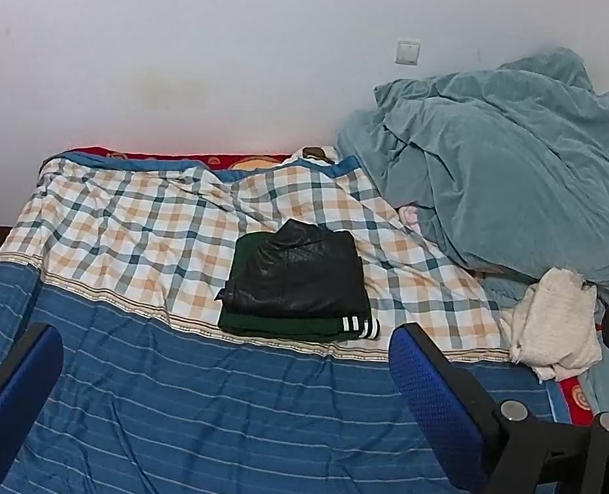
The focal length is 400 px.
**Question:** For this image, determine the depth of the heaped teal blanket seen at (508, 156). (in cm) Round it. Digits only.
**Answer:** 87

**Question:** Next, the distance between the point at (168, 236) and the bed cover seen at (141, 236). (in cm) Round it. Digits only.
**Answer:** 7

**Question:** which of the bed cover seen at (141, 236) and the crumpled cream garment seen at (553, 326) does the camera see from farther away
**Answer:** bed cover

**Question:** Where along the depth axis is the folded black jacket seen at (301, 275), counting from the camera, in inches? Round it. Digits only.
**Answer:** 32

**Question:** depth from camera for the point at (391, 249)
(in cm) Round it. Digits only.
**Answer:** 100

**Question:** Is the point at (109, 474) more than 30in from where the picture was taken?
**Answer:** No

